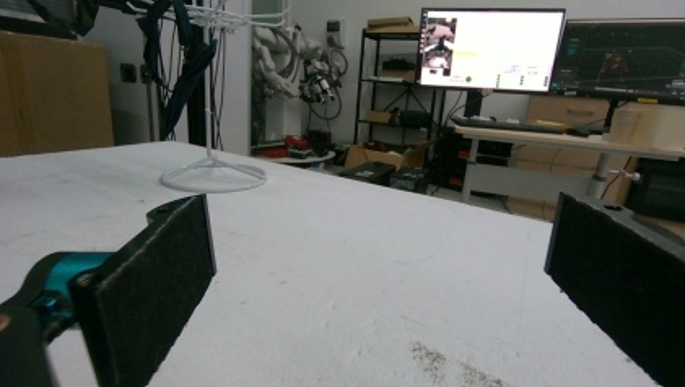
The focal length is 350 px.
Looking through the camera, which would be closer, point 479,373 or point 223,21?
point 479,373

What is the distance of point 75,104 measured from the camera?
1811mm

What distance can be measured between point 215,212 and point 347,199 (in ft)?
0.506

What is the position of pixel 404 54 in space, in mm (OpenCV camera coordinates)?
(552, -1241, 3145)

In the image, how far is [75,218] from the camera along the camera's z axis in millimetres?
320

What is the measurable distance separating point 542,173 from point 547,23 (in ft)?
2.181

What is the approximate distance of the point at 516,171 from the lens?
5.676ft

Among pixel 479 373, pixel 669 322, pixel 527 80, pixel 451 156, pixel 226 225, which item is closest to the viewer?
pixel 669 322

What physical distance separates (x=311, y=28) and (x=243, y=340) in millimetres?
3627

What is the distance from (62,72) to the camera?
173.1 cm

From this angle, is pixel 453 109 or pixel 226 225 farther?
pixel 453 109

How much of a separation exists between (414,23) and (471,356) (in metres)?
2.989

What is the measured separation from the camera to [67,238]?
0.929 ft

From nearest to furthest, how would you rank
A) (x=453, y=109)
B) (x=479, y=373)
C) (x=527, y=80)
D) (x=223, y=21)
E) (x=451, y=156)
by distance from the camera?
(x=479, y=373), (x=223, y=21), (x=527, y=80), (x=451, y=156), (x=453, y=109)

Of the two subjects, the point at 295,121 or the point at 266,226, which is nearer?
the point at 266,226

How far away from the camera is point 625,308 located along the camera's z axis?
2.72 inches

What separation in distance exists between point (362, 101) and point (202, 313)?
11.182 ft

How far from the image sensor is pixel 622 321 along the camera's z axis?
2.75 inches

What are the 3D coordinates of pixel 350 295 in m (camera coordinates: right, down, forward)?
(0.006, 0.068, 0.237)

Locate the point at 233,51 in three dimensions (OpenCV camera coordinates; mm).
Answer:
(-729, -952, 2352)

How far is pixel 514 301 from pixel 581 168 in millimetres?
2410

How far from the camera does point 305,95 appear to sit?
306.5 cm

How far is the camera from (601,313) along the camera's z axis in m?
0.075
